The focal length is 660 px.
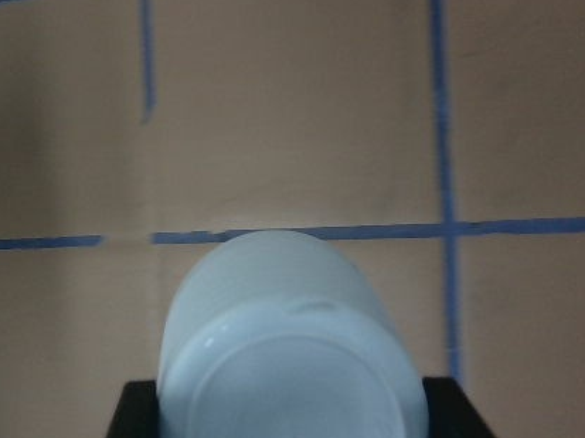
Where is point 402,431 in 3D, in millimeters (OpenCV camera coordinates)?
(23, 44, 142)

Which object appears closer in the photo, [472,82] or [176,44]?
[472,82]

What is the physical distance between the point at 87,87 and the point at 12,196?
138mm

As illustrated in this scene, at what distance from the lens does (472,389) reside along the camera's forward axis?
47.6cm

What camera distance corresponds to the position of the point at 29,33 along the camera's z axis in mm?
601

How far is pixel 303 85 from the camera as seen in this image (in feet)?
1.648

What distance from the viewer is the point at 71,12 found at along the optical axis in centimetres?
58.0

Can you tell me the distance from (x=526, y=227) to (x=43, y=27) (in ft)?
1.487

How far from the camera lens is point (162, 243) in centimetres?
56.3

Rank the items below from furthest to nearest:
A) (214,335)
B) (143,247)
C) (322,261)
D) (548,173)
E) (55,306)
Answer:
(55,306), (143,247), (548,173), (322,261), (214,335)

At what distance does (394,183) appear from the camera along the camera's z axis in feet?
1.588

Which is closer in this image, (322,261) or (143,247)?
(322,261)

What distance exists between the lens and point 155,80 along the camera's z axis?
55.2 centimetres

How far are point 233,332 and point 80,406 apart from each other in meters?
0.529

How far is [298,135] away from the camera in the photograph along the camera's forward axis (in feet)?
1.667

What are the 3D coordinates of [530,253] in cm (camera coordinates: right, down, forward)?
(15.7, 2.2, 45.5)

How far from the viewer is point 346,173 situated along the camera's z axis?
49.6 cm

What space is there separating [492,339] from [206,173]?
0.250m

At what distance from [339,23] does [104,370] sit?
1.205ft

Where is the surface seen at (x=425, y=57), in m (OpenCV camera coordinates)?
(0.094, -0.114, 0.467)

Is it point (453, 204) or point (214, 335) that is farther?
point (453, 204)

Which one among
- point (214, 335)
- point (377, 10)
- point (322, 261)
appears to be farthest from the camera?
point (377, 10)

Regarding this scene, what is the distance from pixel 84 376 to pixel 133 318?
0.269 ft
